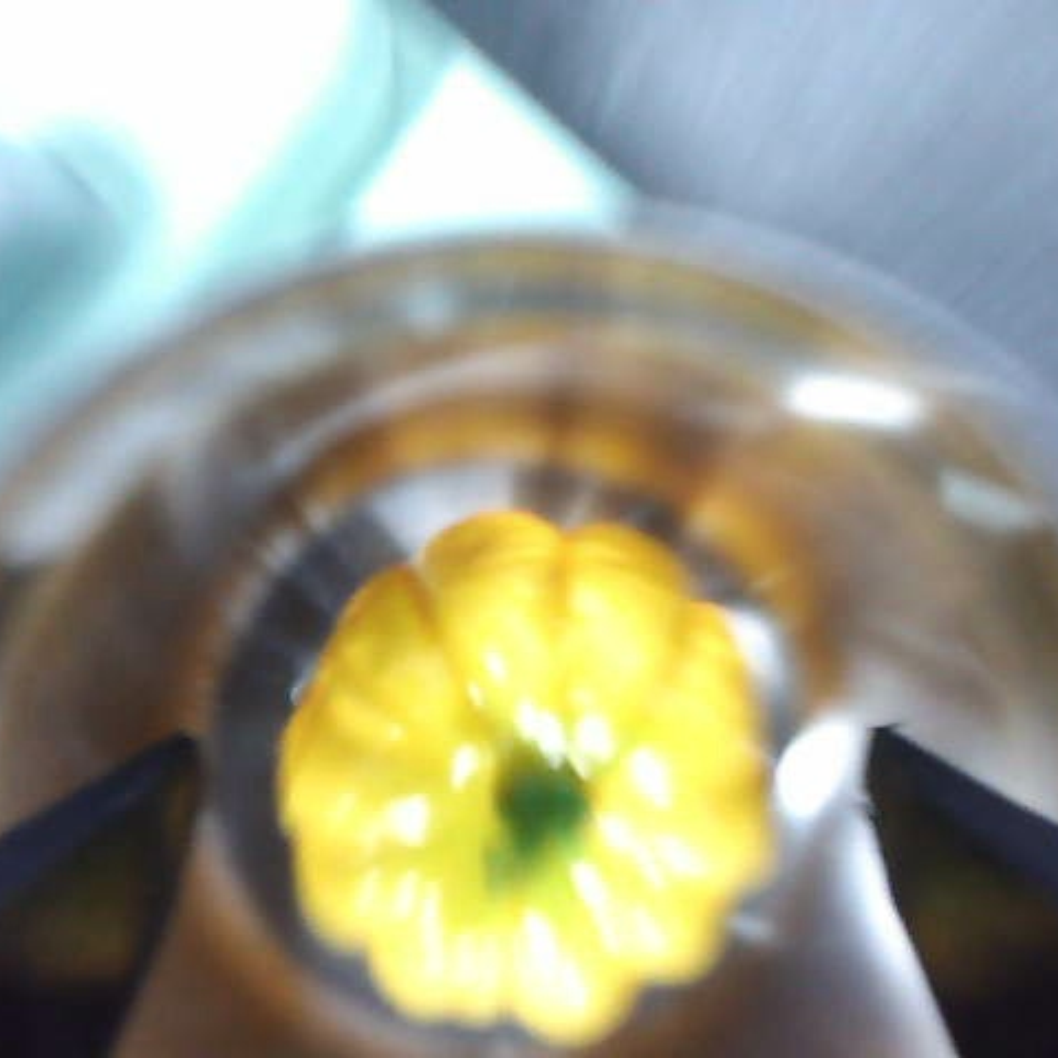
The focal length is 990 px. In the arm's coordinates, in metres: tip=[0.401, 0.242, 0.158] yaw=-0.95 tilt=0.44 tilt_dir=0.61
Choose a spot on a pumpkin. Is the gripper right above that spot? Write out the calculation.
Pumpkin: pixel (532, 849)
Where the gripper would land: (537, 747)
Error right in the picture ≈ 0.000 m
Error up in the picture ≈ -0.016 m
Picture right, in the arm's axes = (cos(yaw), sin(yaw)) = (cos(-0.95), sin(-0.95)) = (0.582, -0.813)
Picture up, in the arm's axes = (-sin(yaw), cos(yaw)) = (0.813, 0.582)
Move = error right × picture right + error up × picture up = 0.000 × (0.582, -0.813) + (-0.016) × (0.813, 0.582) = (-0.013, -0.009) m
New position = tip + move = (0.401, 0.242) + (-0.013, -0.009) = (0.388, 0.233) m
Length of the move = √((-0.013)² + (-0.009)²) = 0.016 m
Lined up (within 0.02 m)? 0.016 < 0.02, so yes
